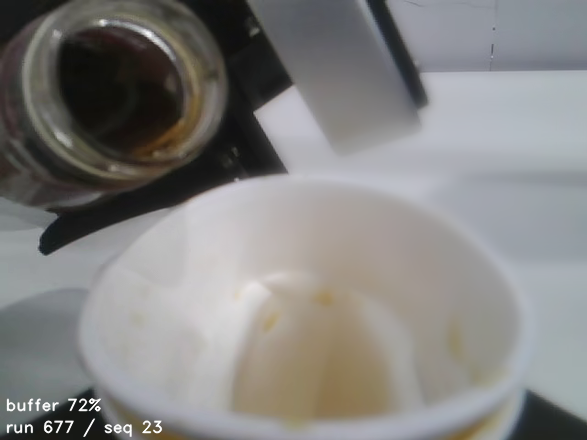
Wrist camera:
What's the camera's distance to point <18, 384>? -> 21 centimetres
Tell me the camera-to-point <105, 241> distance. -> 32 centimetres
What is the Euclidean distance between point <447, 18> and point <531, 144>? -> 26 centimetres
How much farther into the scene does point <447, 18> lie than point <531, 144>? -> 18 centimetres
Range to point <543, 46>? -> 55 centimetres
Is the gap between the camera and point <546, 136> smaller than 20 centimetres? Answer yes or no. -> no
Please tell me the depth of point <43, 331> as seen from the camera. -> 24 centimetres
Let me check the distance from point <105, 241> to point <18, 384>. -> 12 centimetres
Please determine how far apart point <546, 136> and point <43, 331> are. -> 41 centimetres
